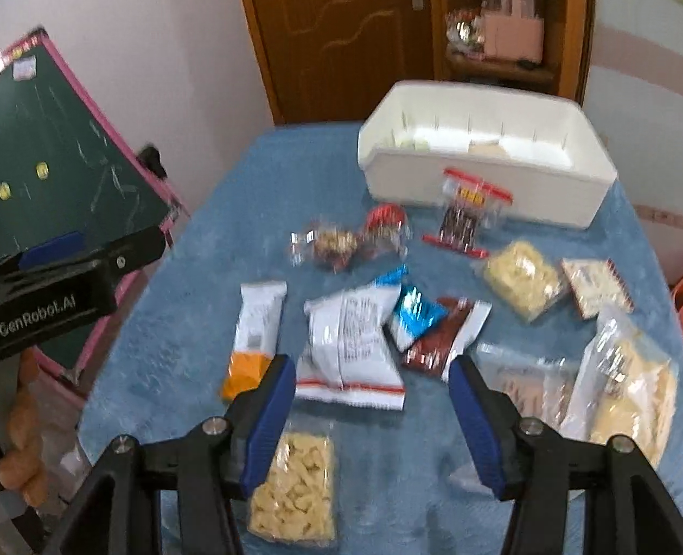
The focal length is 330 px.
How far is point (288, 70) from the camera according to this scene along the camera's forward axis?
1395 millimetres

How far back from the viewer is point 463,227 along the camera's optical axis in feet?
1.099

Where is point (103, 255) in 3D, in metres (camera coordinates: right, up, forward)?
(-0.102, 0.009, 0.114)

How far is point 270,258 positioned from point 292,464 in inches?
9.52

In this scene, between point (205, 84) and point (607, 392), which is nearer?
point (607, 392)

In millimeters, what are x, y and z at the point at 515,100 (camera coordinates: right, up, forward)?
(279, 293, 432)

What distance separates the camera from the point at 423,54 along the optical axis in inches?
45.62

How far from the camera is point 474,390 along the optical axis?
92mm

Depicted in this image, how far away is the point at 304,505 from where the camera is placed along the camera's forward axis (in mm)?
190

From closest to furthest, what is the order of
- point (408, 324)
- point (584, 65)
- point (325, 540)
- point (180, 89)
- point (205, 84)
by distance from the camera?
point (325, 540), point (408, 324), point (584, 65), point (180, 89), point (205, 84)

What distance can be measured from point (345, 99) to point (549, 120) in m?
1.230

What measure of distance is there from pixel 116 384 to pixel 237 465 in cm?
35.2

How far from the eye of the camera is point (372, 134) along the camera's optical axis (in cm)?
41.3

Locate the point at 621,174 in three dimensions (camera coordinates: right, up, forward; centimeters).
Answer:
(82.1, 30.9, 68.7)

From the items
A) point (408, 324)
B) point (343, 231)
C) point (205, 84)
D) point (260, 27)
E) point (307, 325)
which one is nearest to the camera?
point (408, 324)

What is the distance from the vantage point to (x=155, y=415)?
279 millimetres

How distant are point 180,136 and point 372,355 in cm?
120.2

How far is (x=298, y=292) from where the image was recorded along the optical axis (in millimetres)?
348

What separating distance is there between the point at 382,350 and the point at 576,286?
0.200 meters

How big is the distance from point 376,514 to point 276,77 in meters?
1.754

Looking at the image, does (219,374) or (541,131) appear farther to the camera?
(541,131)

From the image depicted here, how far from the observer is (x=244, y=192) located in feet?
1.632

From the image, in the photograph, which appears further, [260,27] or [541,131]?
[260,27]
